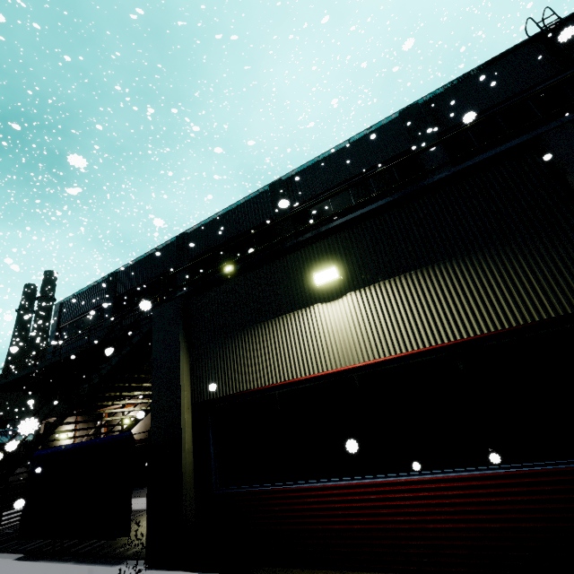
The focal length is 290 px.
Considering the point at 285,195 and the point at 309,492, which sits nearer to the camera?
the point at 309,492

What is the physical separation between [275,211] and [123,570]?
1471cm

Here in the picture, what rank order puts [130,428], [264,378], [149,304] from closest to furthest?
[149,304] → [264,378] → [130,428]

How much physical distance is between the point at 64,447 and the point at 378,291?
878 centimetres

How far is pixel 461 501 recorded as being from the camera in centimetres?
353

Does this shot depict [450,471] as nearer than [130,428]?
Yes

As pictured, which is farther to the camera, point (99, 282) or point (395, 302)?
point (99, 282)

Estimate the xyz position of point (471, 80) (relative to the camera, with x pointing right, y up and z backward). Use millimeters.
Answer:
(8659, 9713, -13484)

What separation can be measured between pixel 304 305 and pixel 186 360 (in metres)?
2.95

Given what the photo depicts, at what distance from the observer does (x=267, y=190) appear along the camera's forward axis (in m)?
17.9

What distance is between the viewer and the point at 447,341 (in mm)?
4074

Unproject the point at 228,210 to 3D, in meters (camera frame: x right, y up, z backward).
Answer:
(-3.92, 5.12, -19.17)

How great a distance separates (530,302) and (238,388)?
4818 mm

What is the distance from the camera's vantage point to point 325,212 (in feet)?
51.0

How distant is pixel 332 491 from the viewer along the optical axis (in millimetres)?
4246

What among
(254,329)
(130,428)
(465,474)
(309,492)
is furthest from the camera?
(130,428)

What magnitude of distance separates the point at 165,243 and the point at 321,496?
2052 centimetres

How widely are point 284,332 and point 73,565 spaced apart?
19.8 ft

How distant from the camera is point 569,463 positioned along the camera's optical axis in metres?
3.22

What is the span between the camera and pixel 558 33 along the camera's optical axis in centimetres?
1177

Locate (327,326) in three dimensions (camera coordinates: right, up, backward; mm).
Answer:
(711, -695, -5000)

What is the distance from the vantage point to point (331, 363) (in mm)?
4785

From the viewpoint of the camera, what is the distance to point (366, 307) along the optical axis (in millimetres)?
4770
